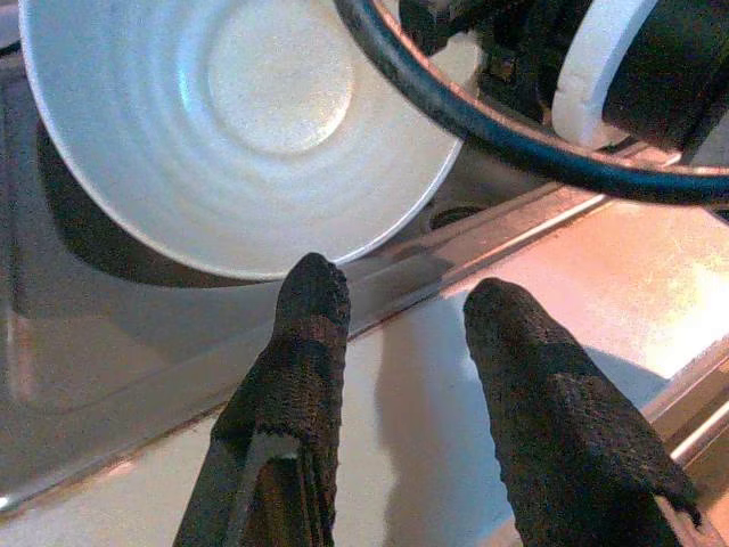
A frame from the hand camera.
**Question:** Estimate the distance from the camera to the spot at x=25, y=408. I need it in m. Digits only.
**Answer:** 0.143

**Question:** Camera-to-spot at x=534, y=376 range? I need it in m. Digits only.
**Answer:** 0.068

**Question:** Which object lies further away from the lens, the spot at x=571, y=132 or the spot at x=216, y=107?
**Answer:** spot at x=216, y=107

